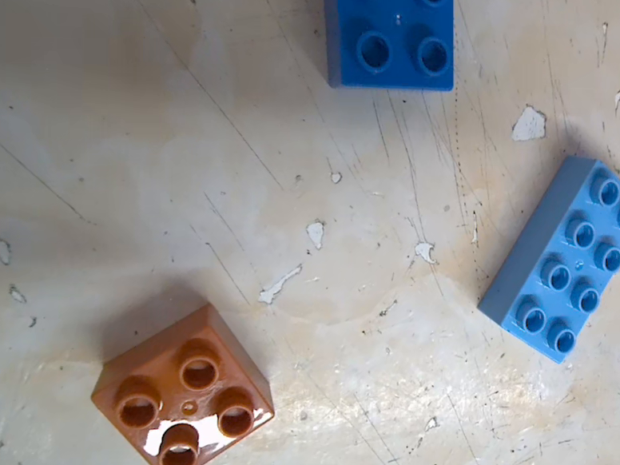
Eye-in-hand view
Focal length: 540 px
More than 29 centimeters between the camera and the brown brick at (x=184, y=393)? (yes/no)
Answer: no
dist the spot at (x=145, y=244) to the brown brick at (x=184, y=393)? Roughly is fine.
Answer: 4 centimeters
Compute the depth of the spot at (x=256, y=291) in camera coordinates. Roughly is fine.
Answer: 17 centimeters
